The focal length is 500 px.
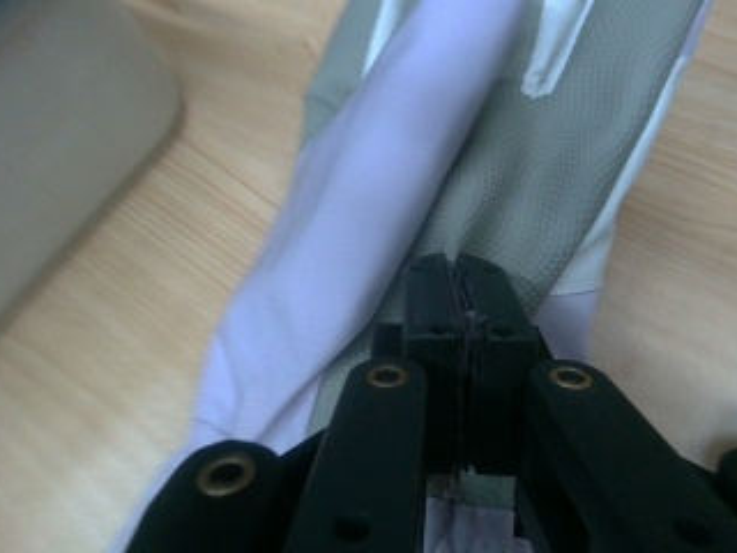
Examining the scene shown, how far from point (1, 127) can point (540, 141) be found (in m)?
0.156

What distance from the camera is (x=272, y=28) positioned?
0.227 metres

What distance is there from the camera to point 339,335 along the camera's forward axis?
109 millimetres

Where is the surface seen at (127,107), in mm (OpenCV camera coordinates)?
(-87, -62, 187)

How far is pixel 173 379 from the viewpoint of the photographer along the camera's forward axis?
0.169 m

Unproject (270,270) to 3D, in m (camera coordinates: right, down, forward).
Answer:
(-0.023, -0.001, 0.123)

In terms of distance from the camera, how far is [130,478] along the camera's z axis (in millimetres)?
159

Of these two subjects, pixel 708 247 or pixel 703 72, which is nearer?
pixel 708 247

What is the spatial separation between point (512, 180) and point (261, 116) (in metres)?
0.125

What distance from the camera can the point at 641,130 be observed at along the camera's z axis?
0.341 ft

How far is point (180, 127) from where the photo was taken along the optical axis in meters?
0.214

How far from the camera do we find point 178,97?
0.701 feet

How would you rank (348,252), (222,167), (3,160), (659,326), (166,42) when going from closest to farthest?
(348,252) < (659,326) < (3,160) < (222,167) < (166,42)

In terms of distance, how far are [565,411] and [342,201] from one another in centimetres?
7.0

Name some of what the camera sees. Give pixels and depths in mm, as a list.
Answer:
- glove (374, 208): 111 mm

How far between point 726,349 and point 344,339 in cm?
10.7

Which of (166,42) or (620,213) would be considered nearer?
(620,213)

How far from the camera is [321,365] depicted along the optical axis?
0.110 metres
